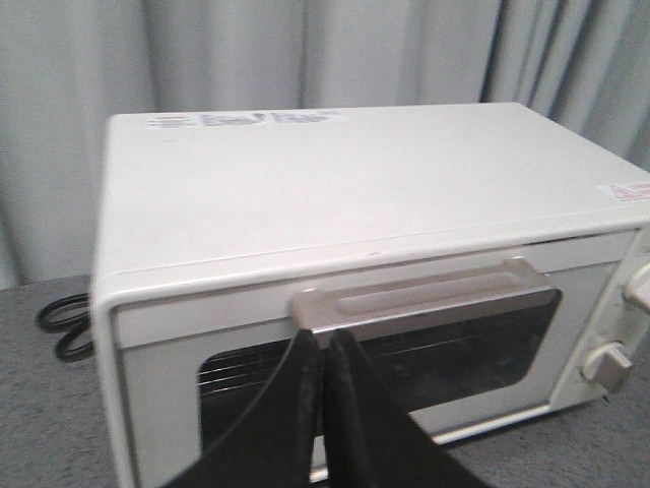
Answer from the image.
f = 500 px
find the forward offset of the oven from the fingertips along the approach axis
Approx. 140mm

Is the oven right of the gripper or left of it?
Right

